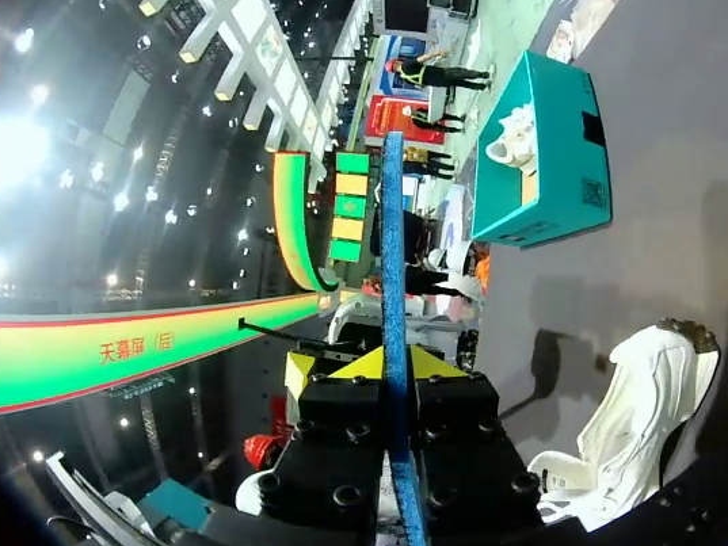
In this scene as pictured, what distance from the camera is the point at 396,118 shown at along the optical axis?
7.103m

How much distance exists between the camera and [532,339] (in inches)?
21.30

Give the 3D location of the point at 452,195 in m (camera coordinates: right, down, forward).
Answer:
(1.777, -1.558, 5.481)

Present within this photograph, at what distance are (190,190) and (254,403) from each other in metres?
5.739

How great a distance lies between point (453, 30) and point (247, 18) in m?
4.742

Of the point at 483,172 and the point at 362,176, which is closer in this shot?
the point at 483,172

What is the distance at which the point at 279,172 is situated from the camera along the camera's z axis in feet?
24.477

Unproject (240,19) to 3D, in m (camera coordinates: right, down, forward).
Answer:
(-3.017, -5.464, 4.083)

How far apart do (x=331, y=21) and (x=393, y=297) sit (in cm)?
1060.7

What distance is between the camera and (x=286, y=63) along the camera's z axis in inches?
242.58

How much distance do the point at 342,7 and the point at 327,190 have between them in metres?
6.655

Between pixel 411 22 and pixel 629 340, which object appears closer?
pixel 629 340

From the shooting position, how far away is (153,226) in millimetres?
4655

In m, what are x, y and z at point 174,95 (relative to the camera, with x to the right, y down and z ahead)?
(-3.966, -3.355, 4.007)

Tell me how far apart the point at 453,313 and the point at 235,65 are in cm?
689.1

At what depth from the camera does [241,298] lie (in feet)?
24.751

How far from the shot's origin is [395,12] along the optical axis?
472.8 centimetres

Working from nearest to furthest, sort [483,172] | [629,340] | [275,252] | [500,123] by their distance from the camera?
1. [629,340]
2. [500,123]
3. [483,172]
4. [275,252]

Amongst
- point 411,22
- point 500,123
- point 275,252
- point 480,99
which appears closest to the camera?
point 500,123

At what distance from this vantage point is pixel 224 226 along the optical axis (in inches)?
255.67

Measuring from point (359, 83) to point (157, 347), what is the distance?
9.276m

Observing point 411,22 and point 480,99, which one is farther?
point 411,22

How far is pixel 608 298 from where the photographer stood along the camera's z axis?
12.02 inches
